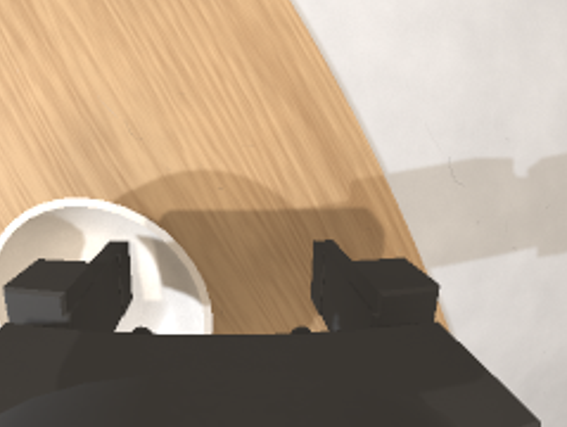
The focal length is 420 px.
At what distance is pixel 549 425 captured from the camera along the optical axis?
0.231 m

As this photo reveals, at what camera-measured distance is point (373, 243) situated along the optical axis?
0.176 meters

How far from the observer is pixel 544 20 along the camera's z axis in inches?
6.45

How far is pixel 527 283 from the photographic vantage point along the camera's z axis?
19.5 cm

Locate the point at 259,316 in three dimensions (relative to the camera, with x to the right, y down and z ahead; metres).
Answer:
(-0.009, 0.044, 0.178)

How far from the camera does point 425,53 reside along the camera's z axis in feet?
0.527

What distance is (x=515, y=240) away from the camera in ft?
0.616

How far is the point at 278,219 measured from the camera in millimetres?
168

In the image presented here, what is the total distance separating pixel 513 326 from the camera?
201mm

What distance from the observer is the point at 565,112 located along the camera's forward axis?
17.6cm
